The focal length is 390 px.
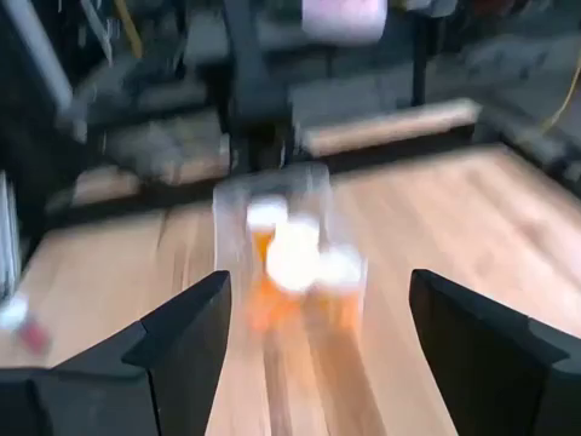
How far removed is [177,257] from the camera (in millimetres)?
518

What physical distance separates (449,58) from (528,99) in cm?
122.0

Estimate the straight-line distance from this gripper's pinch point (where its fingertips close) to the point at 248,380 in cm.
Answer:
28.0

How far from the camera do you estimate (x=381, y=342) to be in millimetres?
367

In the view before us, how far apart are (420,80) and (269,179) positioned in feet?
8.303

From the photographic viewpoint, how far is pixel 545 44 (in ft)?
11.779

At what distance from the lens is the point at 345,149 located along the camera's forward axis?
2.200ft

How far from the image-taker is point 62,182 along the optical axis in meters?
0.606

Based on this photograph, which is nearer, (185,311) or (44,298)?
(185,311)

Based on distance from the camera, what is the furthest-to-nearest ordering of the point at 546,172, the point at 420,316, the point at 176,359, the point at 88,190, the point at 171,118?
1. the point at 171,118
2. the point at 88,190
3. the point at 546,172
4. the point at 420,316
5. the point at 176,359

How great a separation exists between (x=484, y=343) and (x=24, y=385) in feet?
0.232

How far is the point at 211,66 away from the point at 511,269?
72.0cm

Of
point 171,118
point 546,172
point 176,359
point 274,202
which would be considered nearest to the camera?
point 176,359

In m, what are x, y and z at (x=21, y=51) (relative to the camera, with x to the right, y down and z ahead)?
(-1.846, -1.141, 2.647)

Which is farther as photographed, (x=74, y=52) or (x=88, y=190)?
(x=74, y=52)

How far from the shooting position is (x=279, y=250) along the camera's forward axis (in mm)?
334

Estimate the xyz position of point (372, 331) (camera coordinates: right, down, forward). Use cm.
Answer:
(7.9, 10.9, 37.9)

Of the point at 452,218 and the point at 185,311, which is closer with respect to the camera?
the point at 185,311

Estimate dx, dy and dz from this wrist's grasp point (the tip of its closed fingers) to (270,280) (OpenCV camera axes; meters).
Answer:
(-0.027, 0.033, 0.216)

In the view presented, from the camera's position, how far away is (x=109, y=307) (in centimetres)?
45.8

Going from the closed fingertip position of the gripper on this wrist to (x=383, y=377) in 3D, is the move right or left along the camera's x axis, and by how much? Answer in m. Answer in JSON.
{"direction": "right", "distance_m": 0.070}

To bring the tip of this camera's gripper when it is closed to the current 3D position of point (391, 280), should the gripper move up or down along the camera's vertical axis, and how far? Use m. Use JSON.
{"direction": "down", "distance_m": 0.050}

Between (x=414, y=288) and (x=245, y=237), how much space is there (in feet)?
1.243

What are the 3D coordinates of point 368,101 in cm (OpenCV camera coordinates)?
(65.0, -97.2, 325.9)

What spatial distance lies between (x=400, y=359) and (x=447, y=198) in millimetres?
268

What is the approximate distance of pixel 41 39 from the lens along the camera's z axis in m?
2.826

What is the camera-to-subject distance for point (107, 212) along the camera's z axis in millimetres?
612
